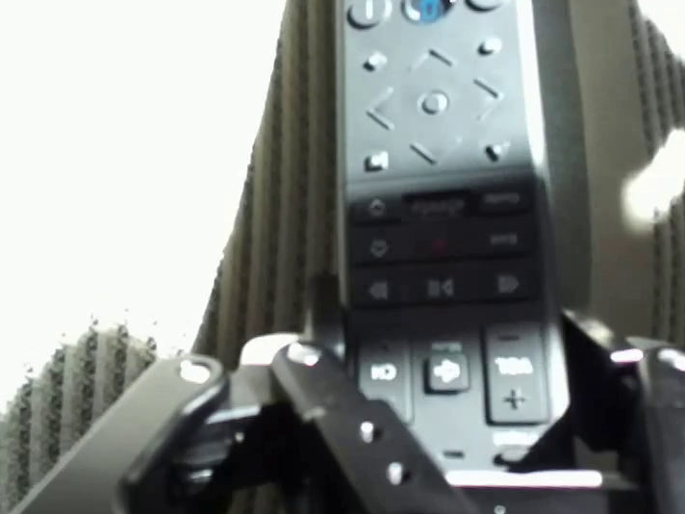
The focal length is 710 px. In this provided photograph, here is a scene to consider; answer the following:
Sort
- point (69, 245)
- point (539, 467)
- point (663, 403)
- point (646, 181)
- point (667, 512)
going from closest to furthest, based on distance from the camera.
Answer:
1. point (667, 512)
2. point (663, 403)
3. point (539, 467)
4. point (69, 245)
5. point (646, 181)

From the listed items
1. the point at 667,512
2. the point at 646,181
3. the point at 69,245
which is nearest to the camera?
the point at 667,512

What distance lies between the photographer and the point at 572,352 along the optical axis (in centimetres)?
14.0

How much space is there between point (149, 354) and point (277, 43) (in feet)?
0.289

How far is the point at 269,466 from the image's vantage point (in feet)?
0.396

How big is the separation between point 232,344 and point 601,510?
10.5 centimetres

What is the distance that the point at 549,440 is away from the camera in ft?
0.434

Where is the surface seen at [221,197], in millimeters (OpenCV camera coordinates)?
(-31, -15, 180)

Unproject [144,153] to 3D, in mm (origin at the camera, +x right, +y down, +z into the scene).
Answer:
(-51, -26, 177)

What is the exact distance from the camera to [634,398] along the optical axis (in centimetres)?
11.5

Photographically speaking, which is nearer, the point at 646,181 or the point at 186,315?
the point at 186,315

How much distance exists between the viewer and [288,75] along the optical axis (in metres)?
0.186

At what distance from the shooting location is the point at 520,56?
0.501 feet

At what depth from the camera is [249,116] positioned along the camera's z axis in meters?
0.184

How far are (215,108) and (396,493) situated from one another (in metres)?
0.124

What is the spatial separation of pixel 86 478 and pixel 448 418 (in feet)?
0.224

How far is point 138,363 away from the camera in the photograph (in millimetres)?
173

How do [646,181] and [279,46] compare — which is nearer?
[279,46]

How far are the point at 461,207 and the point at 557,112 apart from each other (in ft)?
0.274

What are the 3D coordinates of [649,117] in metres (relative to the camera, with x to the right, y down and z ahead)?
(0.096, -0.044, 0.228)

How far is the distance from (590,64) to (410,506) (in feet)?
0.579

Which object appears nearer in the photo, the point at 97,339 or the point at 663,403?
the point at 663,403

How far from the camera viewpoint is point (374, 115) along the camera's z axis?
0.155 meters
